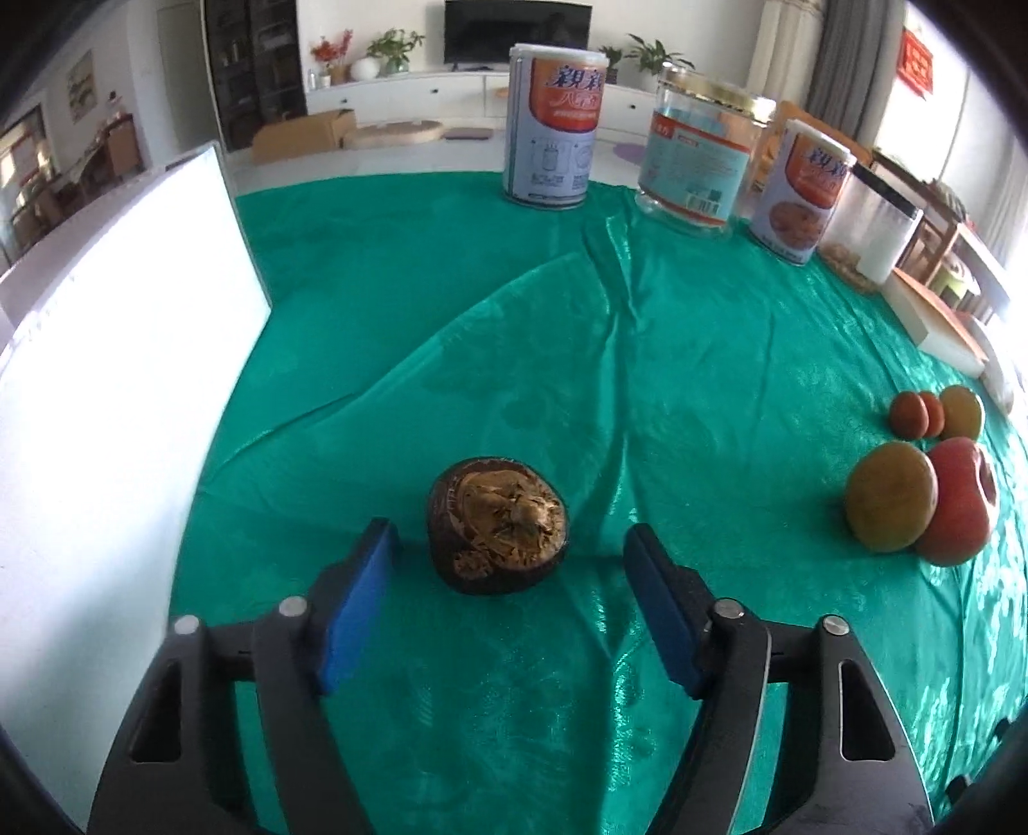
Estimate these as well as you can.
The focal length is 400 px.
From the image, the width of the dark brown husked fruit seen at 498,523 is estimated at 39 mm.
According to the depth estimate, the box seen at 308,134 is 1654 mm from the camera.
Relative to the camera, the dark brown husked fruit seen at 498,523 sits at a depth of 101 mm.
